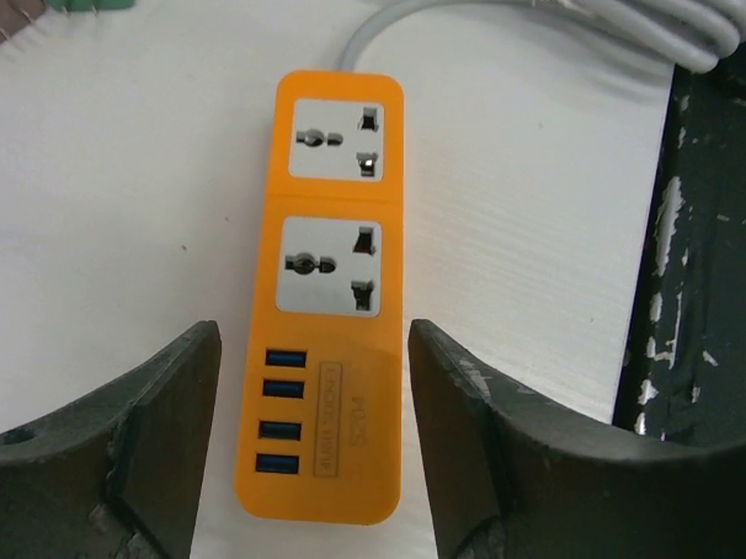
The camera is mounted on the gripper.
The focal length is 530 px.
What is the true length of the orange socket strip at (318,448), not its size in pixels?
Looks like 15.6cm.

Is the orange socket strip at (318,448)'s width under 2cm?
nope

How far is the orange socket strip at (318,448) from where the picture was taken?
Somewhere near 15.5cm.

